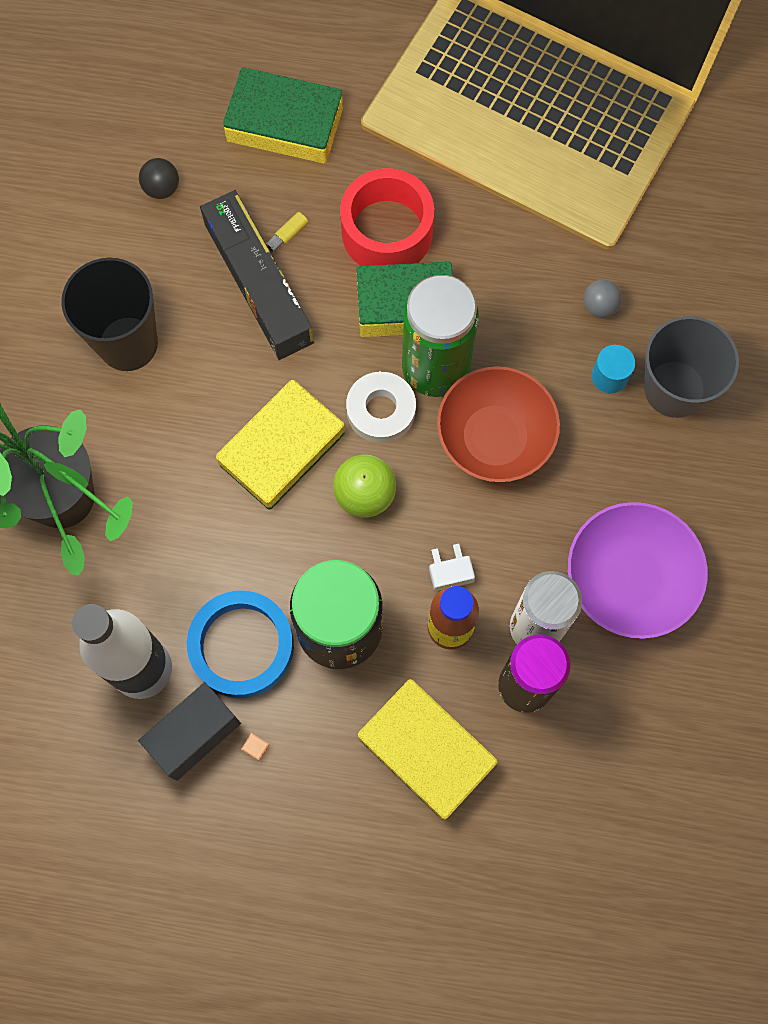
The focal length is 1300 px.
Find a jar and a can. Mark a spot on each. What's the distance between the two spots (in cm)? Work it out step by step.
Jar: at (337, 614), depth ~ 116.7 cm
Can: at (534, 673), depth ~ 113.9 cm
Difference in the image plane ~ 18.0 cm
Depth difference = 116.7 - 113.9 = 2.8 cm
Straight-line distance = sqrt(difference in the image plane**2 + depth difference**2) = sqrt(18.0**2 + 2.8**2) = 18.2 cm
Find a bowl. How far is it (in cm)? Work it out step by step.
Position in the image: (638, 570)
Opposite edges: (611, 506), (665, 633)
Span in pixels = sqrt((665 - 611)**2 + (633 - 506)**2) = 138 px
True span ~ 13.5 cm
Distance from the camera = focal length * true span / span in pixels = 1300 * 13.5 / 138 = 127.2 cm
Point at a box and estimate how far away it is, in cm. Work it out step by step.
Position in the image: (257, 275)
Opposite edges: (216, 198), (299, 350)
Span in pixels = sqrt((299 - 216)**2 + (350 - 198)**2) = 173 px
True span ~ 18.5 cm
Distance from the camera = focal length * true span / span in pixels = 1300 * 18.5 / 173 = 139.0 cm
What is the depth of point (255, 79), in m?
1.419
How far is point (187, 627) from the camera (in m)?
1.286
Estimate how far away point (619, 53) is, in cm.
144.0
